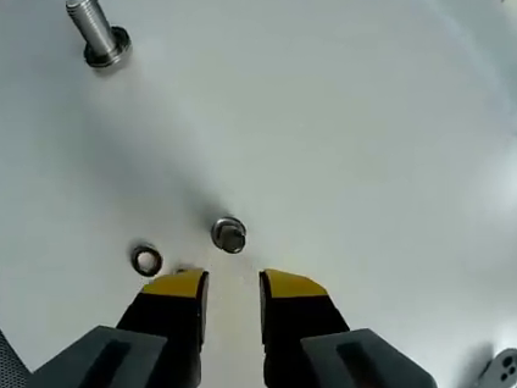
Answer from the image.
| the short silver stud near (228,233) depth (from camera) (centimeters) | 13.5 |
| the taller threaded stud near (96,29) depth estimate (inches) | 5.0 |
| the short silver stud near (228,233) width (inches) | 0.7 |
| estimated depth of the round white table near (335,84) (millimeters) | 167 |
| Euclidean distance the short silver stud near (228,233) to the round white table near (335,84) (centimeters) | 12.5 |
